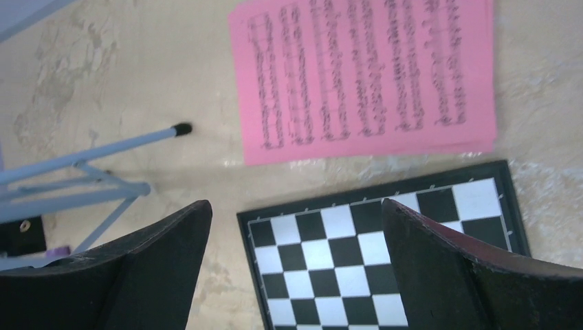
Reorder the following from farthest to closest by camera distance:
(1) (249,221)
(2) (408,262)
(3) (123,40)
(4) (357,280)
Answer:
(3) (123,40) > (1) (249,221) > (4) (357,280) > (2) (408,262)

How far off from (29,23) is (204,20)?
460mm

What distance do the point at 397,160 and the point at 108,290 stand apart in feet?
1.023

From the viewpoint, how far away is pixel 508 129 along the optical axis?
0.290 meters

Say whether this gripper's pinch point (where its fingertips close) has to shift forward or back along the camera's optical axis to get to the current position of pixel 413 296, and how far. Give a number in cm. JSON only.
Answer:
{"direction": "back", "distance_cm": 4.0}

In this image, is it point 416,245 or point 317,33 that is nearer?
point 416,245

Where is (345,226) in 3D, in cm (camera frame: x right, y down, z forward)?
(5.6, 6.7, 34.7)

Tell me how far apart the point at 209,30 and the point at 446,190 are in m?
0.376

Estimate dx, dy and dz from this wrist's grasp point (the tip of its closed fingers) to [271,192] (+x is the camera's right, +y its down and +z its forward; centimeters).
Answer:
(-3.2, 0.5, 26.0)

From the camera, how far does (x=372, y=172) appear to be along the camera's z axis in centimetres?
34.9

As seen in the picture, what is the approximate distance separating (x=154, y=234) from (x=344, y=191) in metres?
0.288

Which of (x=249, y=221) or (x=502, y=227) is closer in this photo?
(x=502, y=227)

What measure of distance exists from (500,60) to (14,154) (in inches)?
36.96

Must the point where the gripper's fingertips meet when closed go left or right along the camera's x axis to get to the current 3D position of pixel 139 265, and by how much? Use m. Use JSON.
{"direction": "left", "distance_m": 0.042}

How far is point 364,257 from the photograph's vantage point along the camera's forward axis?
341 mm

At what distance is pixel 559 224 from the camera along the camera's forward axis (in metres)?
0.281

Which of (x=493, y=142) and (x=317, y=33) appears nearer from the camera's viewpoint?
(x=493, y=142)

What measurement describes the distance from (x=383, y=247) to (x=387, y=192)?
6.2cm

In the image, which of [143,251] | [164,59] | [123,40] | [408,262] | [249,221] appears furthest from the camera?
[123,40]

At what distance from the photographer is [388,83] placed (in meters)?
0.333

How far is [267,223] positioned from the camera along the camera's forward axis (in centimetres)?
39.1

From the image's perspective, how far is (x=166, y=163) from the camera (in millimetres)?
485

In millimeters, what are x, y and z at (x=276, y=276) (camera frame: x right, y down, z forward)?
(-27, 142, 393)

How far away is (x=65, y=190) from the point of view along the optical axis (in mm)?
611

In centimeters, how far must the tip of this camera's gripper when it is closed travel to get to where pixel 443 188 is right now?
21.5

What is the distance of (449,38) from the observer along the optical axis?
30.3 centimetres

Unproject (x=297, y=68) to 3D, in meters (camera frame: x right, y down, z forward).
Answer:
(0.001, -0.127, 0.376)
